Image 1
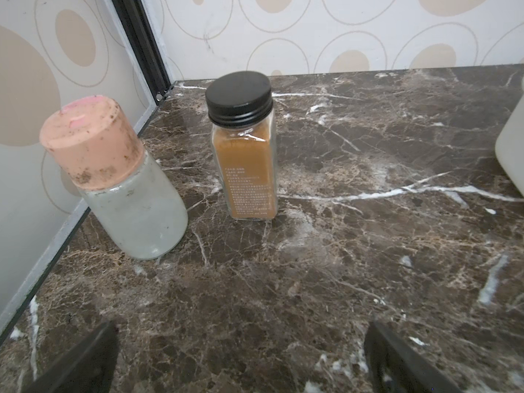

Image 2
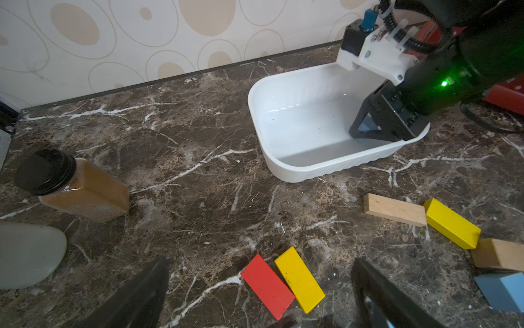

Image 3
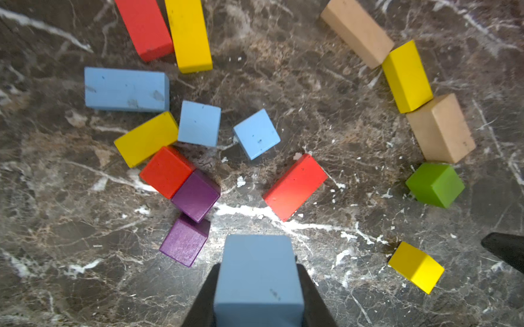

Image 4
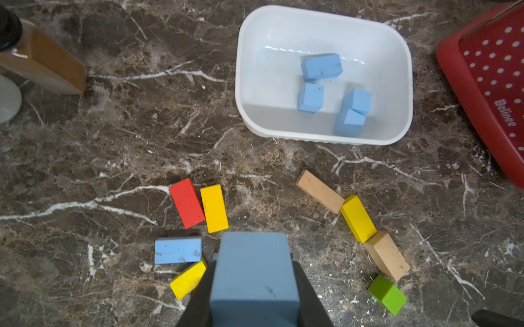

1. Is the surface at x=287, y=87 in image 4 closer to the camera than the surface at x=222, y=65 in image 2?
yes
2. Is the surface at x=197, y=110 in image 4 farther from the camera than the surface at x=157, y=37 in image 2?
no
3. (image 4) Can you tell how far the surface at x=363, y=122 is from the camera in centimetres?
~30.3 cm
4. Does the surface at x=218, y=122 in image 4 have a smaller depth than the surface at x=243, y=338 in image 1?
no
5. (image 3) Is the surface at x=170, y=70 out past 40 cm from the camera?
no
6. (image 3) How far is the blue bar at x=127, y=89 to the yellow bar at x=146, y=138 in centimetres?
~3.8 cm
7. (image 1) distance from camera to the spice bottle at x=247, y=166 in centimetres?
~17.1 cm
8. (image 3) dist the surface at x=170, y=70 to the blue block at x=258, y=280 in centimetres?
~17.8 cm
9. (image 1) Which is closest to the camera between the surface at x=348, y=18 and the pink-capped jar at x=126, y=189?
the pink-capped jar at x=126, y=189
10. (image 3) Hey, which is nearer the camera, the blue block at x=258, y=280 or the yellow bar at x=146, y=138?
the blue block
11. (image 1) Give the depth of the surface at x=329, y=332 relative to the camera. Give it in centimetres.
~16.4 cm
